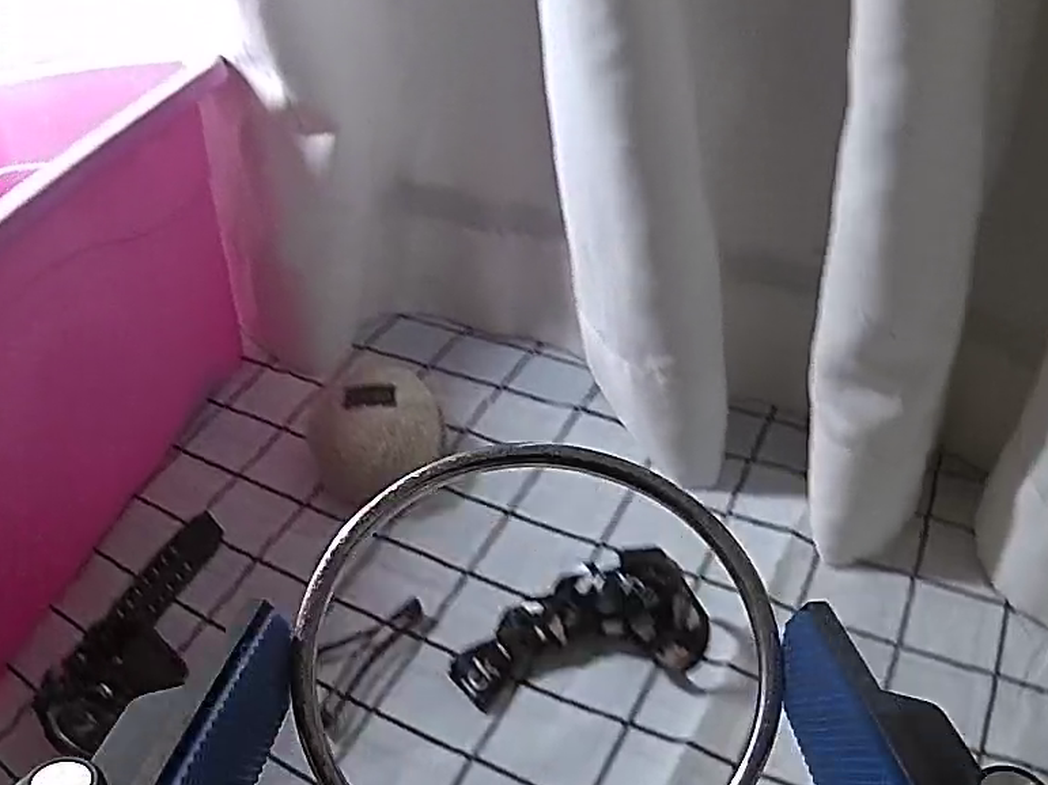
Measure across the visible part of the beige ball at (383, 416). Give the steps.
Physical size: about 6.4 cm
Edge pixels: (315, 457), (429, 389)
Size in the image = sqrt((429 - 315)^2 + (457 - 389)^2) = 133 px
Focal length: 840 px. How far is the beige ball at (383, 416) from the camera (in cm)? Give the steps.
Distance = focal length * physical size / size in the image = 840 * 6.4 / 133 = 40.4 cm
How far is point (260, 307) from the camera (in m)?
0.471
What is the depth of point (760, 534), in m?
0.372
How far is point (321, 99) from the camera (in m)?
0.378
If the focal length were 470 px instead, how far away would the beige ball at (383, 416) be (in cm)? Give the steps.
Distance = focal length * physical size / size in the image = 470 * 6.4 / 133 = 22.6 cm
